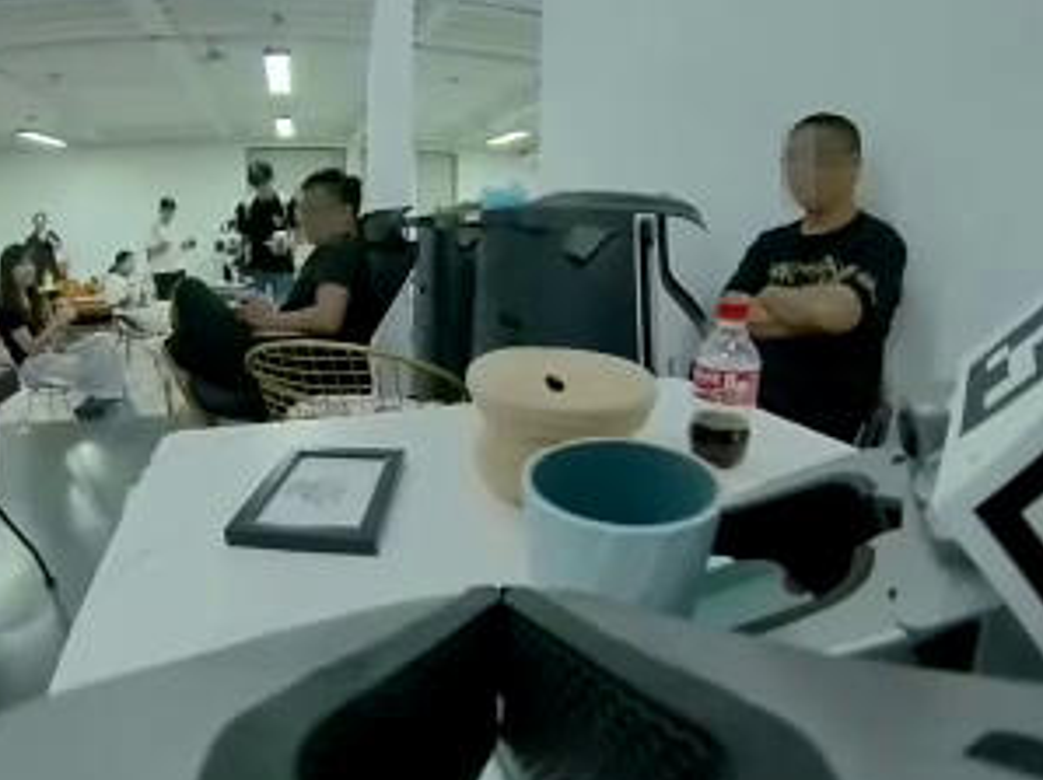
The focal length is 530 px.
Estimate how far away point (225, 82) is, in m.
4.314
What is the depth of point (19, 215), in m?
4.195
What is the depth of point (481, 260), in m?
1.660
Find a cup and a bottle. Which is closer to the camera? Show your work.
Cup: pixel (621, 547), depth ≈ 17.0 cm
Bottle: pixel (722, 379), depth ≈ 46.1 cm
Comparison: 17.0 < 46.1
Closer: cup
